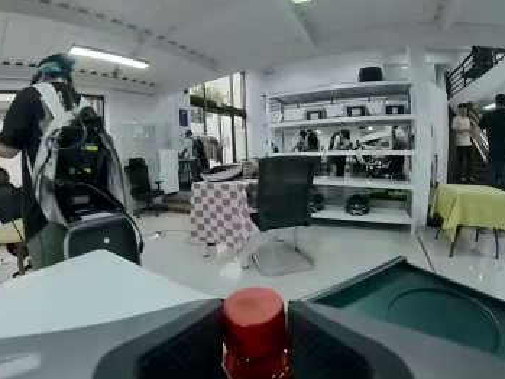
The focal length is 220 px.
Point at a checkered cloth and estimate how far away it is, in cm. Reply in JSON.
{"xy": [220, 216], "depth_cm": 196.9}
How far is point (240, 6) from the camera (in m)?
2.185
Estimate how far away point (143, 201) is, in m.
4.104
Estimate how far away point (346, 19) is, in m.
2.402
